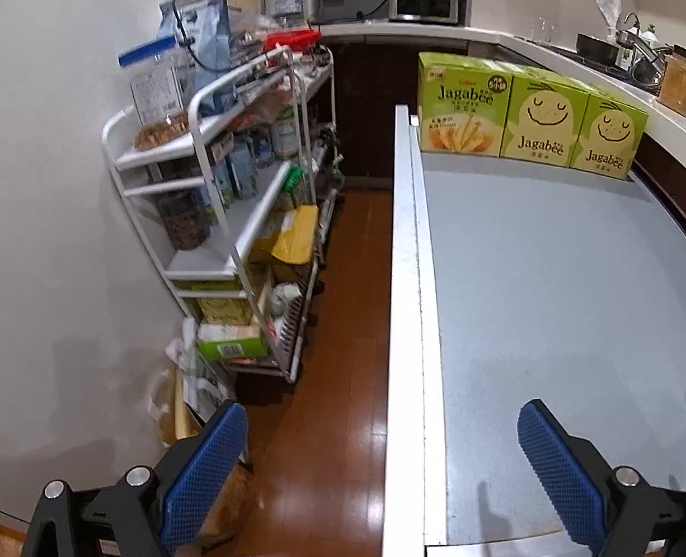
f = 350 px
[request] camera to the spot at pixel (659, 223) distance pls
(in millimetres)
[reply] 288 millimetres.
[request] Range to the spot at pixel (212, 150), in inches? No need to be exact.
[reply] 24 inches.
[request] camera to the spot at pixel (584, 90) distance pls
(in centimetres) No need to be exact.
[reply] 29 centimetres.
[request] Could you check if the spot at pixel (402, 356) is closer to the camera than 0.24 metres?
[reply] Yes.
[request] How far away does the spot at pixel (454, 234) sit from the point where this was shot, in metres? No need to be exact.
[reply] 0.28 metres.
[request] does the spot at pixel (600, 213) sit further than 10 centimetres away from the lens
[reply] Yes.
